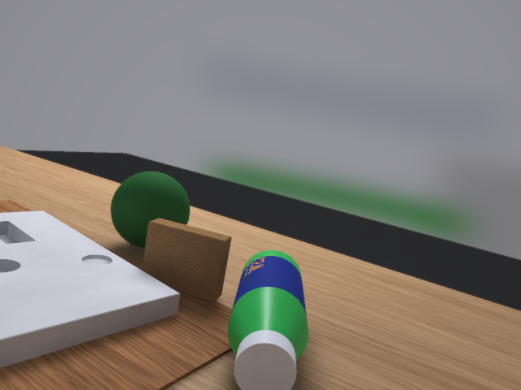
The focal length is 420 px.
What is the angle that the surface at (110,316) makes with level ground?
approx. 89°
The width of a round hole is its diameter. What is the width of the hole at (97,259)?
approx. 22 millimetres
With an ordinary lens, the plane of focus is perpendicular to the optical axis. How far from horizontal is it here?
approx. 80°
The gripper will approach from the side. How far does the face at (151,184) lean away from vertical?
approx. 52°
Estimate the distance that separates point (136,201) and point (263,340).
approx. 212 millimetres
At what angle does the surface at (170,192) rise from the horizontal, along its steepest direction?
approx. 48°
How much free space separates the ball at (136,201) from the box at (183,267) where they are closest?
approx. 35 millimetres
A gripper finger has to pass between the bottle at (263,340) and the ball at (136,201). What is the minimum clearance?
approx. 94 millimetres
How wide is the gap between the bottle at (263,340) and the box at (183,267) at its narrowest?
approx. 13 millimetres
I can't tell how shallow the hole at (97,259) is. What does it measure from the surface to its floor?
approx. 3 millimetres
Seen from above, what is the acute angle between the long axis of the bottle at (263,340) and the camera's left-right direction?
approx. 87°
